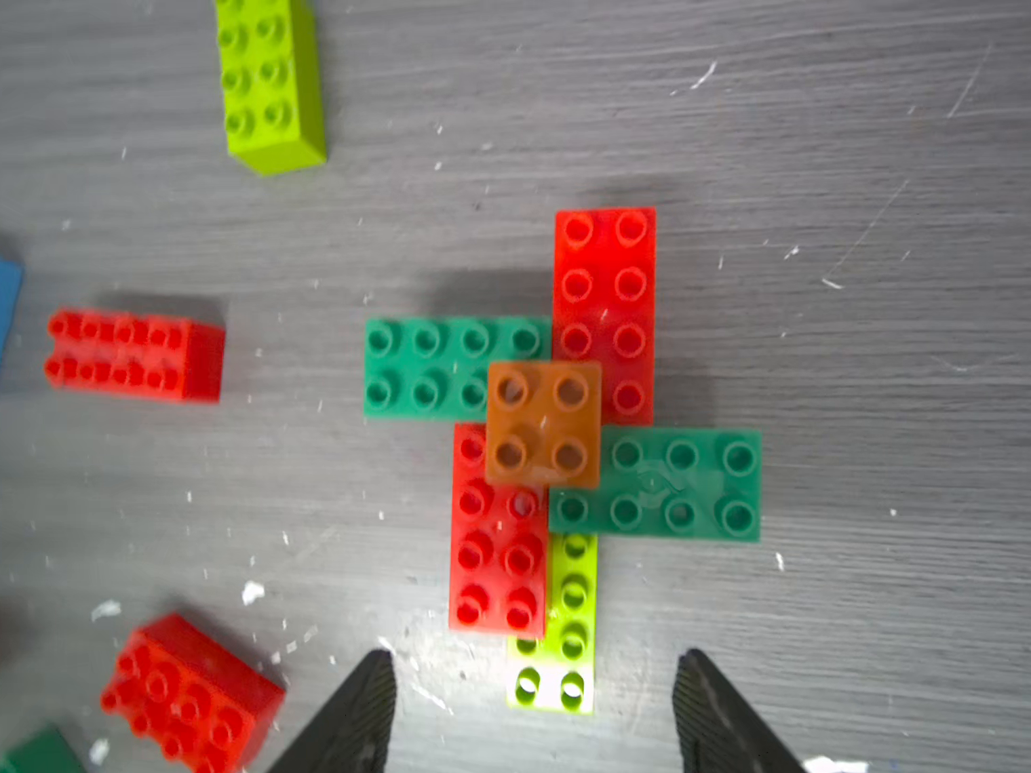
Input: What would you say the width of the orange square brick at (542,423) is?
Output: Just about 0.032 meters.
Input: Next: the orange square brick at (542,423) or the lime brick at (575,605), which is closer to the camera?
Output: The orange square brick, it seems.
